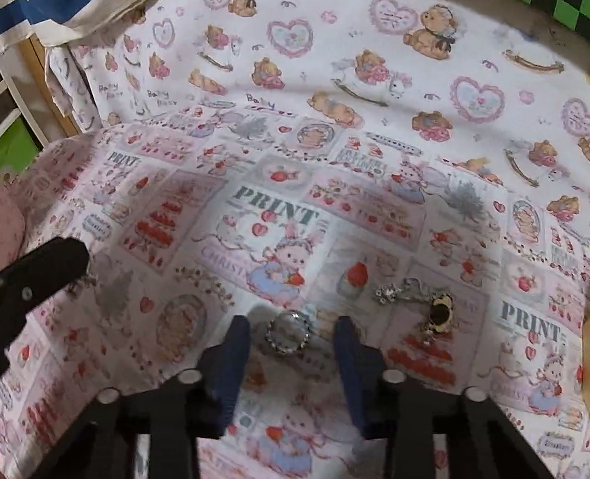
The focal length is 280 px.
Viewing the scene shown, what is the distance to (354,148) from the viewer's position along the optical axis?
194mm

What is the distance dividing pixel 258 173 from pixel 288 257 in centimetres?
6.9

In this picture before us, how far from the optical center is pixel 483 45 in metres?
0.105

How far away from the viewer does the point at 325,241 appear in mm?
153

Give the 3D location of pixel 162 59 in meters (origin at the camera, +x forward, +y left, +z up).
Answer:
(0.219, 0.132, 0.183)

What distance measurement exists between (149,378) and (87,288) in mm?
83

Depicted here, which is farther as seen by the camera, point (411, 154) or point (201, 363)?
point (411, 154)

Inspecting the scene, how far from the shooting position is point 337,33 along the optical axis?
14.6cm

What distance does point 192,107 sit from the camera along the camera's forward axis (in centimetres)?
25.3

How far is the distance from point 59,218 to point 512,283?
1.199 feet

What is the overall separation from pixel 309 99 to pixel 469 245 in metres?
0.163

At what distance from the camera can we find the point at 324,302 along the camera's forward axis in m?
0.136

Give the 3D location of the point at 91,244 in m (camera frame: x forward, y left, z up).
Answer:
(0.171, 0.152, -0.002)

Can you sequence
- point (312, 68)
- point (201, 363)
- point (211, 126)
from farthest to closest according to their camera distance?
point (211, 126), point (312, 68), point (201, 363)

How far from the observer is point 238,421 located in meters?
0.106

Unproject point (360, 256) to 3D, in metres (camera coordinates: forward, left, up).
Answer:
(0.148, -0.035, -0.009)

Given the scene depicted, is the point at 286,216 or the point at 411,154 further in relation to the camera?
the point at 411,154

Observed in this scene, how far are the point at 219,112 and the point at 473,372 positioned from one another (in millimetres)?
281

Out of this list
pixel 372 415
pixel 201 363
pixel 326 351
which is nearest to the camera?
pixel 372 415

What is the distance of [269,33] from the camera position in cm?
16.6

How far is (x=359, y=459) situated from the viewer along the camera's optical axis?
0.094 meters

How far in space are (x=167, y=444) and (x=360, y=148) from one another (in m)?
0.201

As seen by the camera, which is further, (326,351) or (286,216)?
(286,216)
